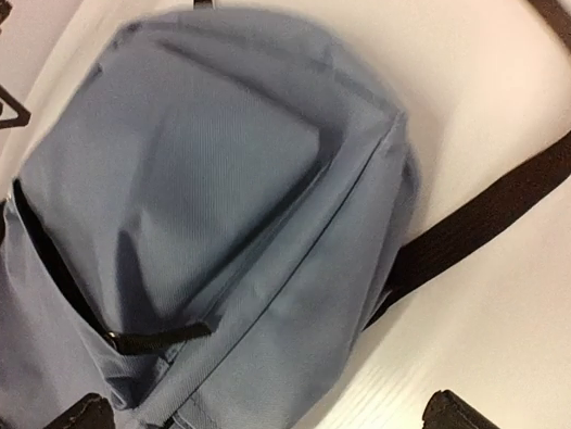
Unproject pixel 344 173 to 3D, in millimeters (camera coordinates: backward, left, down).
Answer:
(-164, -26, -18)

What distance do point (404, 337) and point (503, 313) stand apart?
5.9 cm

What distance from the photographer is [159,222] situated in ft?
0.570

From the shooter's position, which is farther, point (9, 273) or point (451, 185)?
point (9, 273)

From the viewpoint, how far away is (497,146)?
0.655 feet

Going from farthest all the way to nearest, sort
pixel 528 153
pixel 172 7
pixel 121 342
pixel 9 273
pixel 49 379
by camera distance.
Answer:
1. pixel 172 7
2. pixel 9 273
3. pixel 49 379
4. pixel 528 153
5. pixel 121 342

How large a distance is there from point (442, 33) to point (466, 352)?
0.211 metres

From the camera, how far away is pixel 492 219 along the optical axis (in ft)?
0.633

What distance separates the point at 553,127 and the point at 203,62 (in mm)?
220

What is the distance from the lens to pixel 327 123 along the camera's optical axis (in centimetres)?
17.8

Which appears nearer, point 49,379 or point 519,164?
point 519,164

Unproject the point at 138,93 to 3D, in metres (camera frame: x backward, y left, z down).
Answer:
(-0.204, 0.087, -0.073)

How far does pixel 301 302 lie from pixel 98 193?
12.6 centimetres

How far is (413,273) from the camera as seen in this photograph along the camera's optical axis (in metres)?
0.208

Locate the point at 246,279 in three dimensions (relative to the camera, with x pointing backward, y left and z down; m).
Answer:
(-0.171, 0.018, 0.030)

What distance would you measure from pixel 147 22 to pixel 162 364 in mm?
275

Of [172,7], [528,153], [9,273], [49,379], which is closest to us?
[528,153]

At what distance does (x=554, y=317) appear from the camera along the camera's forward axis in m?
0.165

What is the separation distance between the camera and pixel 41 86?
54.7 centimetres

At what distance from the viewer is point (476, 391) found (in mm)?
175

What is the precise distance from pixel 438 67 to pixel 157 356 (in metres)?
0.249

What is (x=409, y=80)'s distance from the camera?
23.5 cm

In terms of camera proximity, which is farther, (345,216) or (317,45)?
(317,45)
